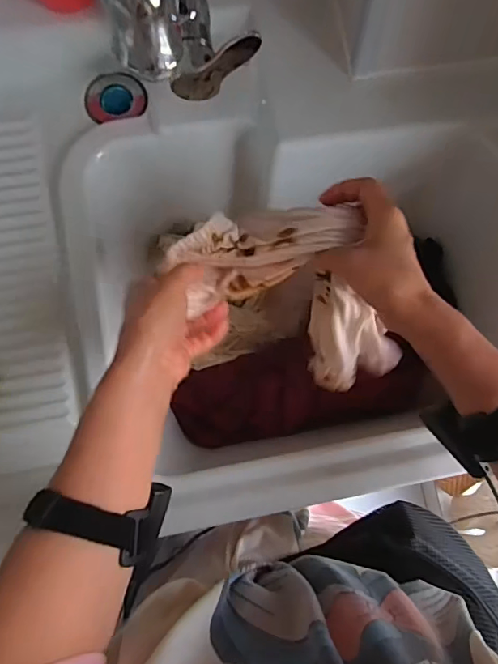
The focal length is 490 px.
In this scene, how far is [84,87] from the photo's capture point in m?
0.597

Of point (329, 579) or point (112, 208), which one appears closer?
point (329, 579)

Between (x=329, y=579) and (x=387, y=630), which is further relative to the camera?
(x=329, y=579)

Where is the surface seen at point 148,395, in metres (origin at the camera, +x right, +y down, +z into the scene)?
(-0.065, 0.046, 0.343)

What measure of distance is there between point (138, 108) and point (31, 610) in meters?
0.502

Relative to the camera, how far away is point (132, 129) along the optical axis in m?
0.562

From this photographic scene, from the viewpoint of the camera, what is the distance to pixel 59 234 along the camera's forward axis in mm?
549

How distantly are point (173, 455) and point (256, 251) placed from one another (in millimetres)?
321

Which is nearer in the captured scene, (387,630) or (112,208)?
(387,630)

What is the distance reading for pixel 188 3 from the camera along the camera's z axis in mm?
468

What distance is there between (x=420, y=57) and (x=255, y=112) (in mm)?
177

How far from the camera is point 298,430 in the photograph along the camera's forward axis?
0.631 m

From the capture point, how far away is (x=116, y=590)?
30.6 centimetres

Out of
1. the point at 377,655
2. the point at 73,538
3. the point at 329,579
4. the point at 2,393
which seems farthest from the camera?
the point at 2,393

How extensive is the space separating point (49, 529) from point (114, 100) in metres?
0.468

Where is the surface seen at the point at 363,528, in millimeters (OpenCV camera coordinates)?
(106, 182, 421)

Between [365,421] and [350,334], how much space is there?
0.157 m

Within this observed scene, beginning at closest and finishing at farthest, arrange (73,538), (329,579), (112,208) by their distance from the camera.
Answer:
(73,538)
(329,579)
(112,208)

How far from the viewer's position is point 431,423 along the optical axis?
393 mm

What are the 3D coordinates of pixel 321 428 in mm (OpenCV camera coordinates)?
(98, 131, 626)

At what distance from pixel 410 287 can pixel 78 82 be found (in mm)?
451

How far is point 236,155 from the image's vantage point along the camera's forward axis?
0.591m

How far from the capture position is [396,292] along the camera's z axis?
0.344 meters
